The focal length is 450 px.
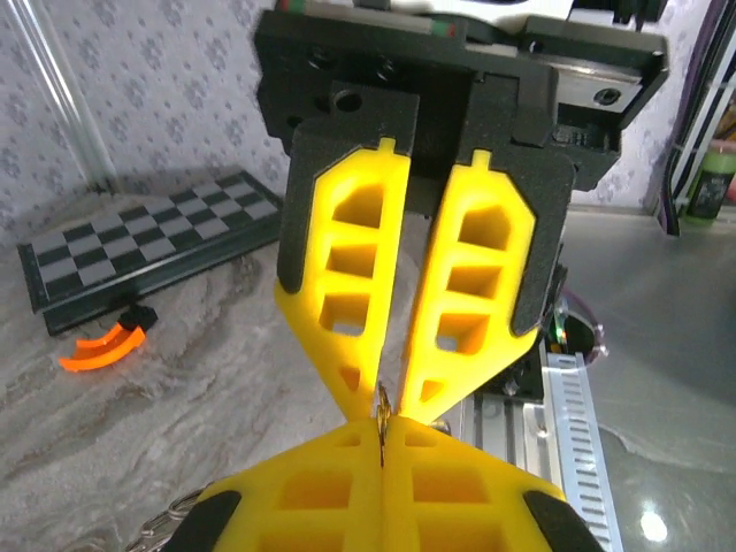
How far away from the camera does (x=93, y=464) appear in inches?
16.61

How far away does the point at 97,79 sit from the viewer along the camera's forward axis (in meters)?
0.78

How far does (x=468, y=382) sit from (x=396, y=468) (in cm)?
3.6

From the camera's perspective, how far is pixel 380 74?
10.4cm

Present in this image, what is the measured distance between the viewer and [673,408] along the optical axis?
1.467 ft

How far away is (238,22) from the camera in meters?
0.68

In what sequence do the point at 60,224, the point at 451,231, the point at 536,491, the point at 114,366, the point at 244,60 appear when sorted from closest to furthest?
1. the point at 536,491
2. the point at 451,231
3. the point at 114,366
4. the point at 244,60
5. the point at 60,224

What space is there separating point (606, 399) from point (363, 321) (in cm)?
44.1

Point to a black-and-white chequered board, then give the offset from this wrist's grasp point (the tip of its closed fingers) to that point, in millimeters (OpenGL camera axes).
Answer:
(150,236), offset (-323, 93, -554)

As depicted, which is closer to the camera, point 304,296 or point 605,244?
point 304,296

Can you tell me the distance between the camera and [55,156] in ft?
2.65

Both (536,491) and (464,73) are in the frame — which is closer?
(536,491)

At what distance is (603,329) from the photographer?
0.53 metres

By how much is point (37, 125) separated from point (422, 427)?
945mm

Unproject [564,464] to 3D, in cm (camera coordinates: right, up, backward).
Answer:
(17.4, -17.1, -40.8)

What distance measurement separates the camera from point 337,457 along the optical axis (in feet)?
0.24

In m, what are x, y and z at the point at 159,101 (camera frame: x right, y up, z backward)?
(-0.377, 0.308, -0.786)

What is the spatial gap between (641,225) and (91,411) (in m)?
0.78
